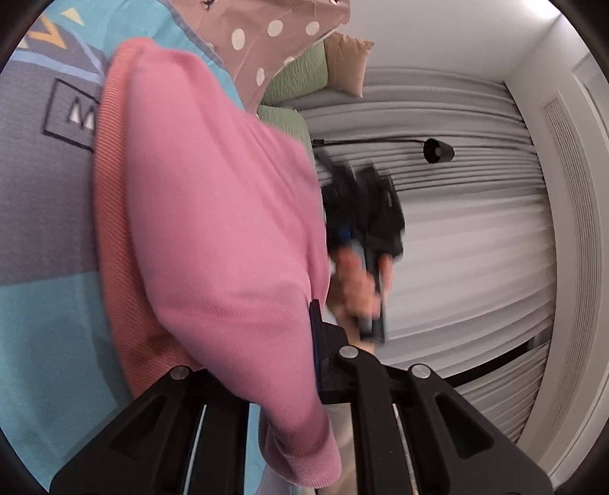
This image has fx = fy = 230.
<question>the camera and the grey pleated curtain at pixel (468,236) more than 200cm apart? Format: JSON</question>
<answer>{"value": false}</answer>
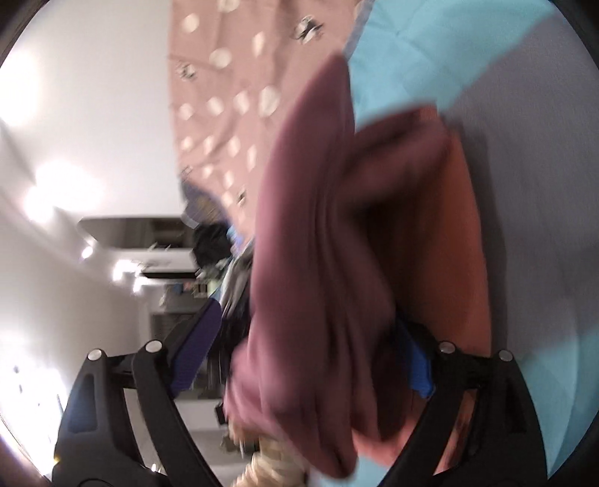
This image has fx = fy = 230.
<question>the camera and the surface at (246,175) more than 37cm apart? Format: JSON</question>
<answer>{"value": true}</answer>
